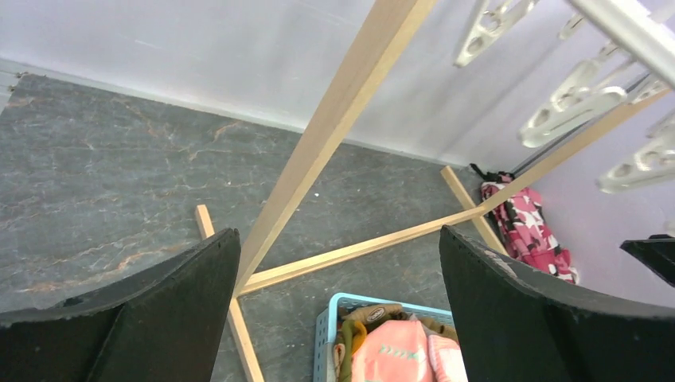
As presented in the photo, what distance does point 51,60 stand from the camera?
1.760 ft

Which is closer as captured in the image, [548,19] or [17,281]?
[17,281]

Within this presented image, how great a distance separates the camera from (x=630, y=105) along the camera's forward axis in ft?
1.761

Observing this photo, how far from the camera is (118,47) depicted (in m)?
0.537

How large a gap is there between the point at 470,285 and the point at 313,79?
1.944 ft

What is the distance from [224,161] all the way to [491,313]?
55.5 cm

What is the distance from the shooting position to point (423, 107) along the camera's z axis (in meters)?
0.752

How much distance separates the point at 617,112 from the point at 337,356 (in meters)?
0.589

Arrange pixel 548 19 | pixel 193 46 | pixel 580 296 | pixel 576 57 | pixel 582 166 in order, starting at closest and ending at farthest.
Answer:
1. pixel 580 296
2. pixel 193 46
3. pixel 548 19
4. pixel 576 57
5. pixel 582 166

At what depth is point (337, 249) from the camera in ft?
1.946

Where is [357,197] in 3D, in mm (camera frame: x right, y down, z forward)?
(30, 11, 686)

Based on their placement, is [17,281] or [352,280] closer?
[17,281]

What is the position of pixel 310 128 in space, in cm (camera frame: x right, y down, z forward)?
(-2.2, -4.3, 23.4)

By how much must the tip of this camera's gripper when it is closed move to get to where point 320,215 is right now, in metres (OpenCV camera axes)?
(-0.038, 0.023, 0.469)

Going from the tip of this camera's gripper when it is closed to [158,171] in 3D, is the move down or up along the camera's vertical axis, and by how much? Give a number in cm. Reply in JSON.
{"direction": "up", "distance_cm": 5.0}

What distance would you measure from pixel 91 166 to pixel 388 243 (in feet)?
1.564

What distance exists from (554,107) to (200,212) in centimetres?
45.1

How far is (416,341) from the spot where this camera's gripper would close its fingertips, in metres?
0.340

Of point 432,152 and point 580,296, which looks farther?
point 432,152

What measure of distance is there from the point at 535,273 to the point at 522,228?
0.797 metres

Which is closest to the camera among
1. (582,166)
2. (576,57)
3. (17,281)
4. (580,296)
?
(580,296)

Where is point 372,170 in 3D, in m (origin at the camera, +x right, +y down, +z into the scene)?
(0.066, -0.047, 0.752)

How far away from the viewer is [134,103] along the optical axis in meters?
0.572

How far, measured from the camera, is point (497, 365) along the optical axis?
94 mm

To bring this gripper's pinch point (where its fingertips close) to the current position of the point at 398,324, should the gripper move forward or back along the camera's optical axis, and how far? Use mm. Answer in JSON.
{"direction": "forward", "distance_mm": 290}

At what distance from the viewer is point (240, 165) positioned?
60.0 cm

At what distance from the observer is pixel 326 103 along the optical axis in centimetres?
21.6
